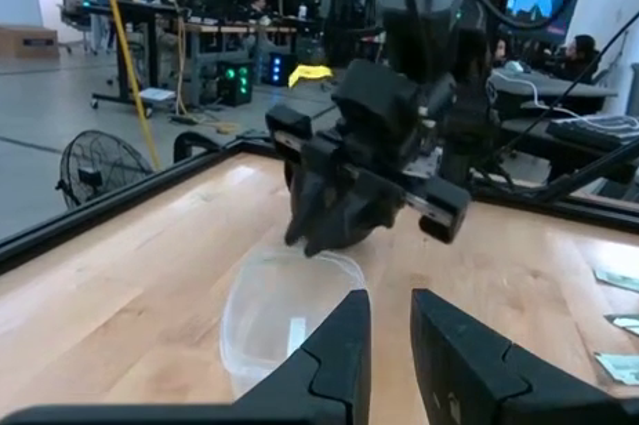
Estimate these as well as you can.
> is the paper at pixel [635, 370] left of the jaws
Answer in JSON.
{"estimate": false}
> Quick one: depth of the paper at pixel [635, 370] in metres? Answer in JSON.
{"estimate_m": 0.37}
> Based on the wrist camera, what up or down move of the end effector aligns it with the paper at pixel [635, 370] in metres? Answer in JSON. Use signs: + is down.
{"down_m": 0.18}
